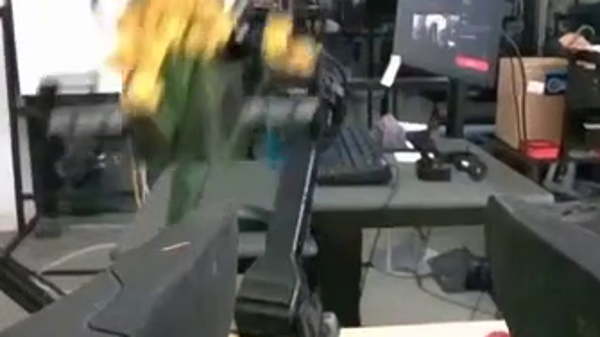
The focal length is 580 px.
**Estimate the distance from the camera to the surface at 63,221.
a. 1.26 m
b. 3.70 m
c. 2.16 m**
b

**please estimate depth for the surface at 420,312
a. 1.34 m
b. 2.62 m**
b

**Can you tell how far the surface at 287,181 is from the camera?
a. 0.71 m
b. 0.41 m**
a

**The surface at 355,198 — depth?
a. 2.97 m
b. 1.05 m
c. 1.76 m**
b

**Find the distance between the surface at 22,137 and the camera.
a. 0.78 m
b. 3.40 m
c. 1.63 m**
b

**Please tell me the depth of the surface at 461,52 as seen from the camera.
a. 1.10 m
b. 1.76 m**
a

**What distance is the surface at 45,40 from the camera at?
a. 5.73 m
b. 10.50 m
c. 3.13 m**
c

